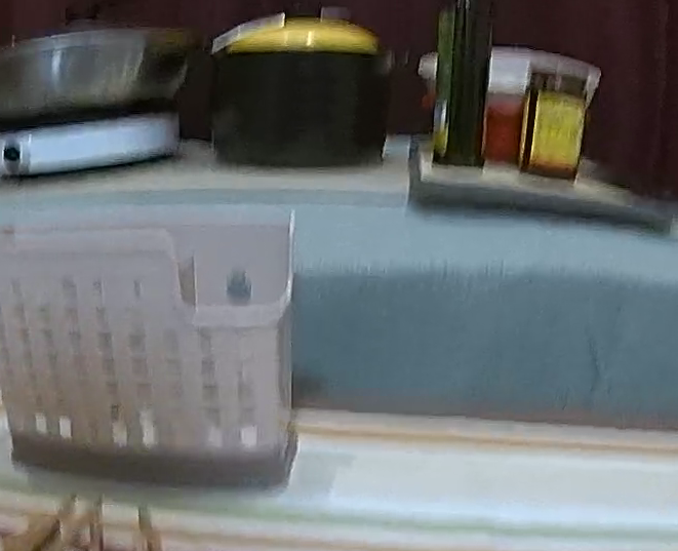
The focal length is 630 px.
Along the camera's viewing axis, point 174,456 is 338 millimeters out.
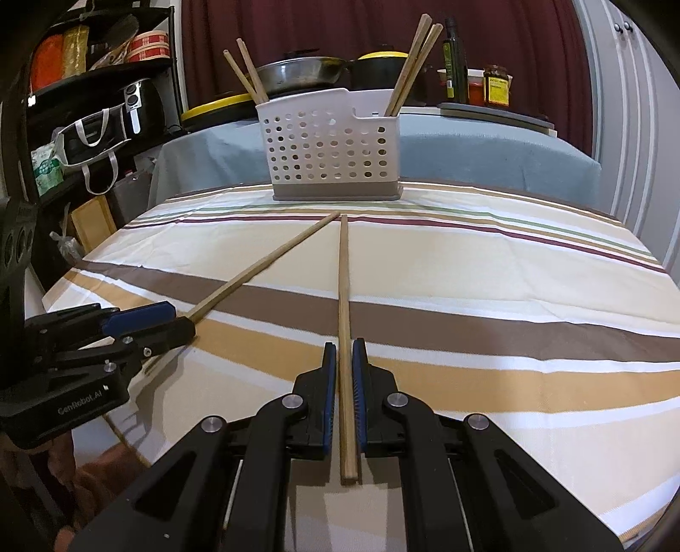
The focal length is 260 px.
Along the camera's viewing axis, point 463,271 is 181 millimeters out.
